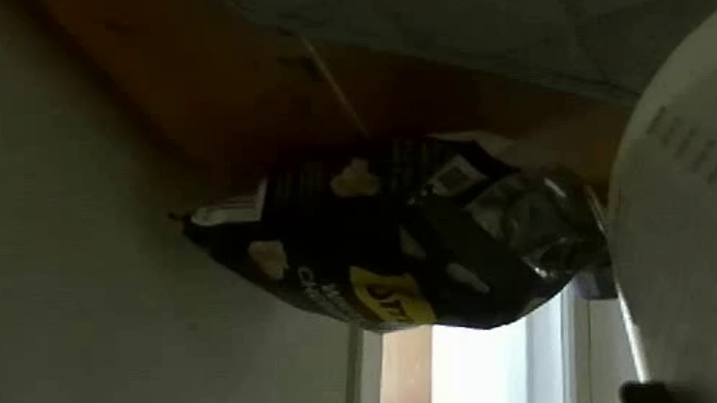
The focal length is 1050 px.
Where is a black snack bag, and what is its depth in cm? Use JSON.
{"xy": [403, 234], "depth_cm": 41.5}
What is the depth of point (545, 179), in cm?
41.5
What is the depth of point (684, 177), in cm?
16.3
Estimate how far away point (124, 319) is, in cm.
43.5
